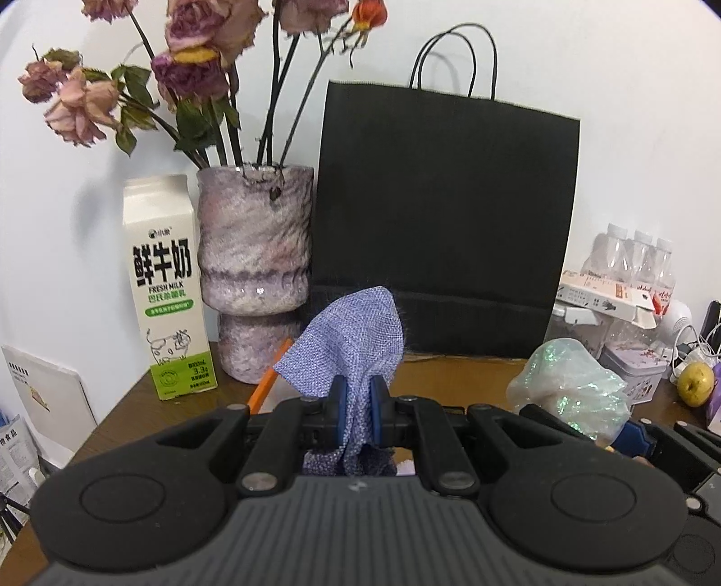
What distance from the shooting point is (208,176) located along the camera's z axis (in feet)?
0.93

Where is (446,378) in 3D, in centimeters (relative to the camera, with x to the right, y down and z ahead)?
(9.1, 8.1, 33.6)

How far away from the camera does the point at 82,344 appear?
51.5 centimetres

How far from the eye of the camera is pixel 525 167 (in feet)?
0.89

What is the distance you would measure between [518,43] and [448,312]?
37.6 centimetres

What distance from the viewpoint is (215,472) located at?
63 mm

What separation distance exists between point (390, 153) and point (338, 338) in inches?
7.61

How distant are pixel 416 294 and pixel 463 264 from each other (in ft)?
0.18

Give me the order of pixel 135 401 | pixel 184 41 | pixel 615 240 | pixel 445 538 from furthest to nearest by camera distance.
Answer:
pixel 615 240
pixel 135 401
pixel 184 41
pixel 445 538

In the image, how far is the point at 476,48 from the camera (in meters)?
0.32

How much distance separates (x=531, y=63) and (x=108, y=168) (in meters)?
0.64

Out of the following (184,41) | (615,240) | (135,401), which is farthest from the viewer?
(615,240)

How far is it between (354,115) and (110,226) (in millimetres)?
430

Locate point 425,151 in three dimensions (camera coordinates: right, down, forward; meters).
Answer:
(0.061, -0.136, 0.281)

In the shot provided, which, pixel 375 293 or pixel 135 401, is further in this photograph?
pixel 135 401

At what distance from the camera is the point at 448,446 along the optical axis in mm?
72

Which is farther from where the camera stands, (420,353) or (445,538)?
(420,353)

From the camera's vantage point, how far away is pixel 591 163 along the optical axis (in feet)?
1.19

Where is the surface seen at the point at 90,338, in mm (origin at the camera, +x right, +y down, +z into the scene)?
(-532, 74, 508)

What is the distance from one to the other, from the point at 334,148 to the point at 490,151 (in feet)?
0.47

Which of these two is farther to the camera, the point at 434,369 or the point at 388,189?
the point at 434,369

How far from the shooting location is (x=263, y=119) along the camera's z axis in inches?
14.75

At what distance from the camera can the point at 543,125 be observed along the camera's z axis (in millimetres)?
252
